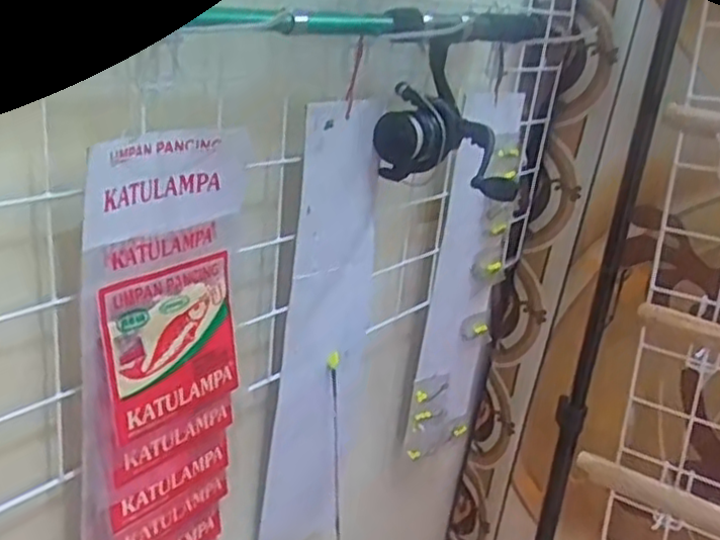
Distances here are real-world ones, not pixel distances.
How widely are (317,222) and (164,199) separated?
14.4 cm

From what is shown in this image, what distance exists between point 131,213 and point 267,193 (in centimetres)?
13.3

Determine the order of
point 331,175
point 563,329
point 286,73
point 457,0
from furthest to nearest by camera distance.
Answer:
point 563,329 → point 457,0 → point 331,175 → point 286,73

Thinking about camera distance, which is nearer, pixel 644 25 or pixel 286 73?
pixel 286 73

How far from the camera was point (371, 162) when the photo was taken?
589 mm

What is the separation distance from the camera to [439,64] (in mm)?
580

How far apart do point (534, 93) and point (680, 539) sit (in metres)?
0.540

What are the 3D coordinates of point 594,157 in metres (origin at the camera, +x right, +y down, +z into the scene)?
(0.268, -0.129, 0.823)

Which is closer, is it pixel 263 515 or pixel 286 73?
pixel 286 73

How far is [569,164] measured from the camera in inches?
33.43

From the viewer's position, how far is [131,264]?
1.368 ft

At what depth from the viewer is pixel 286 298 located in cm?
55.6

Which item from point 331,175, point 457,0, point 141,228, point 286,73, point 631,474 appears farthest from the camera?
point 631,474

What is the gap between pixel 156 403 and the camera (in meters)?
0.442

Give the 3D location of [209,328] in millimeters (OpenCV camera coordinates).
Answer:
(-98, 38, 470)

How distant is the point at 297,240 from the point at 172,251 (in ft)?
0.399

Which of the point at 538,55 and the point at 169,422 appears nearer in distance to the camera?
the point at 169,422

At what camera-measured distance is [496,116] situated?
2.335 ft

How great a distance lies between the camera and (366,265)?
613 millimetres

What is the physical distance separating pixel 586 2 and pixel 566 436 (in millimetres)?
471

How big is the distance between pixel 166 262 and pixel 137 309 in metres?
0.034

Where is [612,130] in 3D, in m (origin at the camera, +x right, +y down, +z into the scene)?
(0.281, -0.155, 0.800)

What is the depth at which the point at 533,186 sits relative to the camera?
34.08 inches
